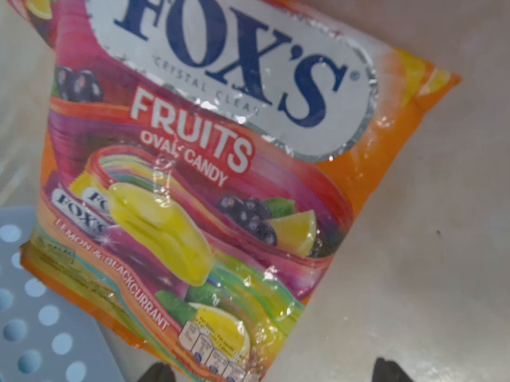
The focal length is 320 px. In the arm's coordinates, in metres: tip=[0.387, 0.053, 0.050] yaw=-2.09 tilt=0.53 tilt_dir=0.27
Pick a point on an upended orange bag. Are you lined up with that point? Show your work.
Upended orange bag: at (235, 117)
Where the gripper would land: (312, 312)
Offset right in the image ~ -0.015 m
Offset up in the image ~ 0.070 m
Image right, in the arm's axes = (cos(yaw), sin(yaw)) = (cos(-2.09), sin(-2.09)) = (-0.496, -0.868)
Image up, in the arm's axes = (-sin(yaw), cos(yaw)) = (0.868, -0.496)
Move = offset right * image right + offset up * image up = -0.015 * (-0.496, -0.868) + 0.070 * (0.868, -0.496) = (0.068, -0.022) m
Goal = tip + move = (0.387, 0.053) + (0.068, -0.022) = (0.455, 0.031) m
Distance to move = sqrt(0.068**2 + (-0.022)**2) = 0.071 m
Lined up (within 0.02 m)? 0.071 >= 0.02, so no
